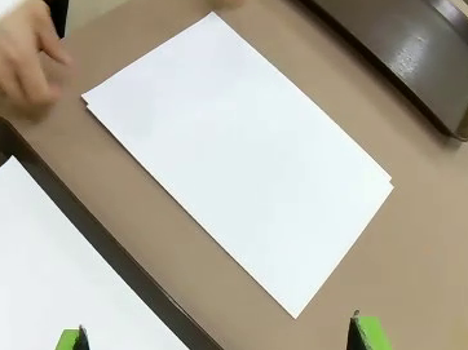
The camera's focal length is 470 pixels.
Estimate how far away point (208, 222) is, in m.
0.450
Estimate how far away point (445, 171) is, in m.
0.565
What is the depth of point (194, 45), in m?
0.531
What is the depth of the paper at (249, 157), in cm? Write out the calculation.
Actual span ≈ 30.7 cm
Edges: (145, 56), (346, 251)
Apparent span = sqrt((346 - 145)^2 + (251 - 56)^2) = 280 px
Distance = focal length * actual span / apparent span = 470 * 30.7 / 280 = 51.5 cm
